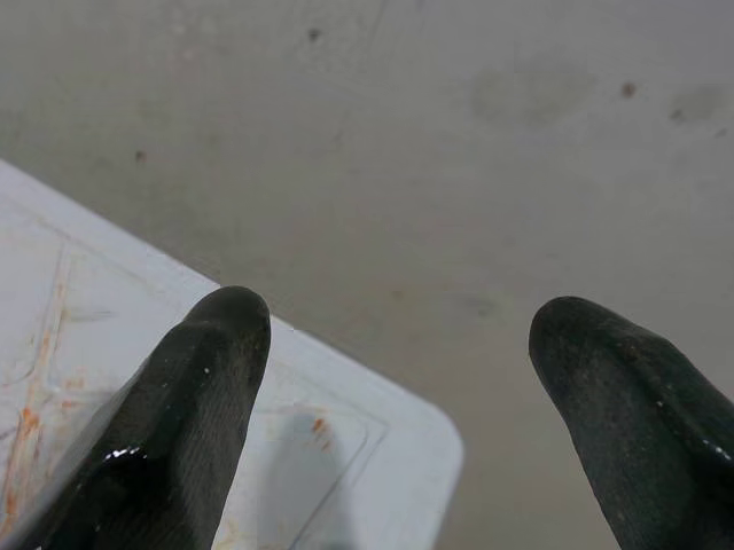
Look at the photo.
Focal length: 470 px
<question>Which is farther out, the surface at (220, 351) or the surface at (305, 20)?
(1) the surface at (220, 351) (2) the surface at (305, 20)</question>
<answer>2</answer>
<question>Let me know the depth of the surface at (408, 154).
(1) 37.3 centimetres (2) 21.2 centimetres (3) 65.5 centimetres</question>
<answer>1</answer>
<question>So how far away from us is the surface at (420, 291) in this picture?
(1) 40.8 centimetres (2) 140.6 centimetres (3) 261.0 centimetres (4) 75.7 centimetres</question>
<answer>1</answer>
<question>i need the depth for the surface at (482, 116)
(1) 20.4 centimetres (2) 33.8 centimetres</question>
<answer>2</answer>
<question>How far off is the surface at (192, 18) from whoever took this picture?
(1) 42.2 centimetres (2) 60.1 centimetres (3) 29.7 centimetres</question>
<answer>1</answer>
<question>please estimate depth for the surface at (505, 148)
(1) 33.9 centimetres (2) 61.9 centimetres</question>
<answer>1</answer>
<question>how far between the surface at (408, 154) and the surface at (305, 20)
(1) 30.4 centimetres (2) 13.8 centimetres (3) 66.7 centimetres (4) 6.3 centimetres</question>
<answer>2</answer>
